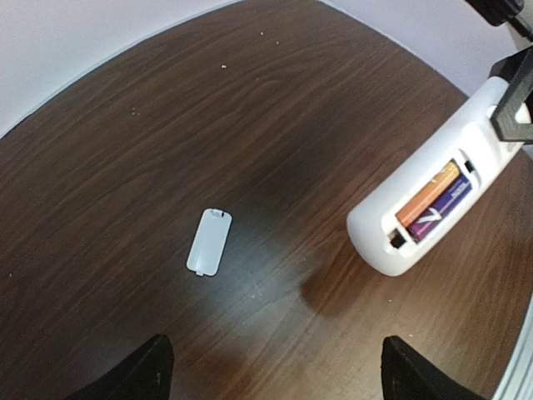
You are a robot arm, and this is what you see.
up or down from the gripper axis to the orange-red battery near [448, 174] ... Up
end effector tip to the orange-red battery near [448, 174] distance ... 12 centimetres
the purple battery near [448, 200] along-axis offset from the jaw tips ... 5 centimetres
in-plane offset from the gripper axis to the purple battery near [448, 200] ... Right by 9 centimetres, up by 4 centimetres
